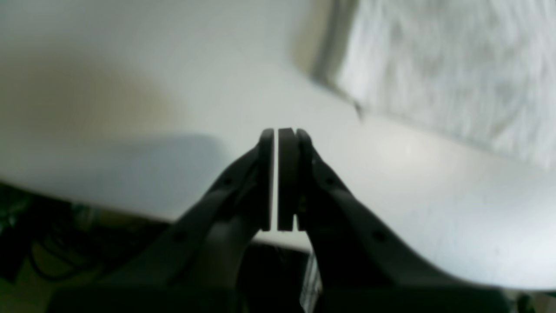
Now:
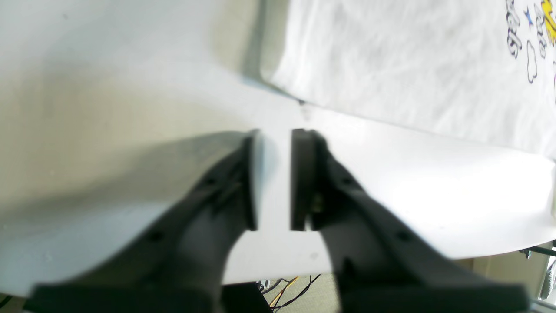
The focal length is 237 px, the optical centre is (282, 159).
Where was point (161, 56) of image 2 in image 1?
[257, 63]
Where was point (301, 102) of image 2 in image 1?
[358, 109]
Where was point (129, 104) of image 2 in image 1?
[232, 94]
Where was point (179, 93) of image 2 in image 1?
[265, 89]
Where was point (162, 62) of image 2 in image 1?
[256, 67]
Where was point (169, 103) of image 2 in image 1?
[257, 96]
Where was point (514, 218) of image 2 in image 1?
out of view
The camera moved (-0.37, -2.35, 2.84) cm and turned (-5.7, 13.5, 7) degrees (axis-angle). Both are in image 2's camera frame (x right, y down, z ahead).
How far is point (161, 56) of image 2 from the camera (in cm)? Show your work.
Same point in image 1: (257, 63)
Lens distortion: small
With the camera's turn undone = (257, 63) rotated by (5.7, -13.5, -7) degrees = (181, 35)
Shift in y = 35 - 56 = -21 px
Pixels from centre = 35 - 159 = -124 px
Depth = (focal length * move down - pixels from centre * move ahead) / shift = (237 * (-2.35) - (-124) * 2.84) / (-21) = (-556.95 - (-352.16)) / (-21) = -204.79 / (-21) = 9.8 cm
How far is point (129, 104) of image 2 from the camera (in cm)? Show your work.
Same point in image 1: (232, 94)
Lens distortion: small
With the camera's turn undone = (232, 94) rotated by (5.7, -13.5, -7) degrees = (156, 72)
Shift in y = 72 - 104 = -32 px
Pixels from centre = 72 - 159 = -87 px
Depth = (focal length * move down - pixels from centre * move ahead) / shift = (237 * (-2.35) - (-87) * 2.84) / (-32) = (-556.95 - (-247.08)) / (-32) = -309.87 / (-32) = 9.7 cm
